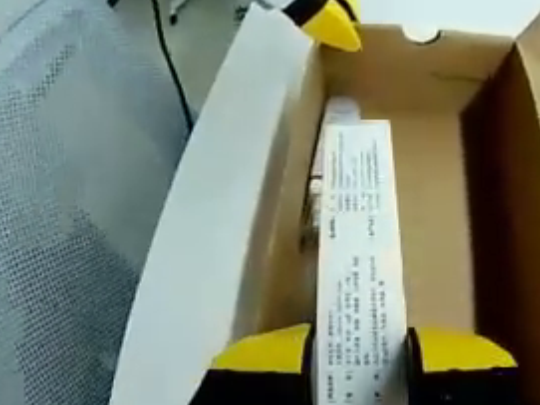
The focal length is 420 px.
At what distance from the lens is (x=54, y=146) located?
0.922ft

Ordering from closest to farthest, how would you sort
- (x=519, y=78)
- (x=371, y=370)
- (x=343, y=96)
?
(x=371, y=370) < (x=519, y=78) < (x=343, y=96)

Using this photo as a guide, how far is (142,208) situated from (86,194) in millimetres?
59

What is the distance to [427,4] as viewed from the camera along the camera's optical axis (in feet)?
1.407

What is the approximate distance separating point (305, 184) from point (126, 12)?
1936mm

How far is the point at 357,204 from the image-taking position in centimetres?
13.9

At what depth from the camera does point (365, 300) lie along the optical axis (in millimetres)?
121

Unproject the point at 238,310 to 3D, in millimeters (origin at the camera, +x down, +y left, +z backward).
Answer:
(74, 24, -282)

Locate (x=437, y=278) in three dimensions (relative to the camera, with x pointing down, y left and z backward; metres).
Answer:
(0.054, -0.112, -0.268)

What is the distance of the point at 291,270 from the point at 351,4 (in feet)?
0.644

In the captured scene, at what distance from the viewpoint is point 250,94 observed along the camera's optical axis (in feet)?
1.255

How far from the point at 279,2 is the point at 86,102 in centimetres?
16.5

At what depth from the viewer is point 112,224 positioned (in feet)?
1.080

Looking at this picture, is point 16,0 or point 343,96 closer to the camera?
point 343,96

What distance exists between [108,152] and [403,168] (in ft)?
0.774

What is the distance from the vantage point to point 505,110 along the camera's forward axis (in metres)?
0.269

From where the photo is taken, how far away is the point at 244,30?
0.435m

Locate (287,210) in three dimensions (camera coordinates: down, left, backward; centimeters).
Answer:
(0.5, -1.0, -24.5)

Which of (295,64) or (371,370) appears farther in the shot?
(295,64)

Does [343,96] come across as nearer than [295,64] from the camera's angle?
Yes

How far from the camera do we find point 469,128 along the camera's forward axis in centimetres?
32.3

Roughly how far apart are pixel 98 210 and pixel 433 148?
275 millimetres

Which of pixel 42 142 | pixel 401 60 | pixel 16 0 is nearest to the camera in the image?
pixel 42 142
